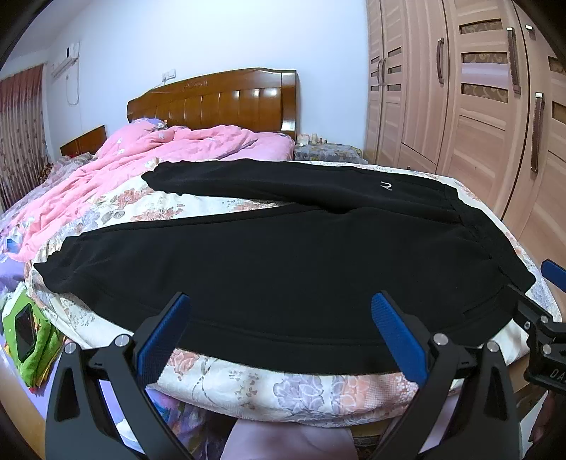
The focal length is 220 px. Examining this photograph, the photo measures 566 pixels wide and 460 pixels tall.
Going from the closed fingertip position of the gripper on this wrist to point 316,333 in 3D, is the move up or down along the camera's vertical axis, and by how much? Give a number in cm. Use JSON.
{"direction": "down", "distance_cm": 6.2}

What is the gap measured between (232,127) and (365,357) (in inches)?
63.82

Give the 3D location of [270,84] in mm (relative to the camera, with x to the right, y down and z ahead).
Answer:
(-99, -1230, 1506)

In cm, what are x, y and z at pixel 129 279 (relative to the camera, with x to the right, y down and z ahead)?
(-21.0, 6.4, 24.2)

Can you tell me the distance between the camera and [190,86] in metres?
1.55

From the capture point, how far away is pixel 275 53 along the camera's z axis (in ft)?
4.60

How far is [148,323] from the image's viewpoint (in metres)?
0.07

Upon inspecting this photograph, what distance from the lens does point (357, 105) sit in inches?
62.92

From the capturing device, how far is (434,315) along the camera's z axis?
187 mm

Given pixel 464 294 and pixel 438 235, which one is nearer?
pixel 464 294

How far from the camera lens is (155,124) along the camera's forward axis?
1.49 meters

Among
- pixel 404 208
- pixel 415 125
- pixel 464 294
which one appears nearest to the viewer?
pixel 464 294

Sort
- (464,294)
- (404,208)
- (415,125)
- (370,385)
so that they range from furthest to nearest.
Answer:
(415,125), (404,208), (464,294), (370,385)

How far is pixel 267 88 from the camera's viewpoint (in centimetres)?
151.9

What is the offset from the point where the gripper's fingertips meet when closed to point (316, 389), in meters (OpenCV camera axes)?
(0.030, 0.103, 0.025)

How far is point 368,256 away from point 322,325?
12.0 centimetres

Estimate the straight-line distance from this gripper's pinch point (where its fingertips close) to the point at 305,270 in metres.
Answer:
0.13

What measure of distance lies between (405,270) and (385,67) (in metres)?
1.53

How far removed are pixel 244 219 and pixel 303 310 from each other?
194 millimetres

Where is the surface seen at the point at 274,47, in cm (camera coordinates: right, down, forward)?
(-6.6, -159.5, 137.4)

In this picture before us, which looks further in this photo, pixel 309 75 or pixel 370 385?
pixel 309 75

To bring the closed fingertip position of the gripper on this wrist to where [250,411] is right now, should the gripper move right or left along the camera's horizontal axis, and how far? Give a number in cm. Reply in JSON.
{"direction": "left", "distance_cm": 2.9}

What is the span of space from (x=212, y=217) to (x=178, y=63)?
216.1 centimetres

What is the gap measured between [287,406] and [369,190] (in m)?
0.41

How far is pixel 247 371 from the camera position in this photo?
0.17 metres

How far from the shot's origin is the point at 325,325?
20.0cm

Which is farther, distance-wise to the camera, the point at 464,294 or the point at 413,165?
the point at 413,165
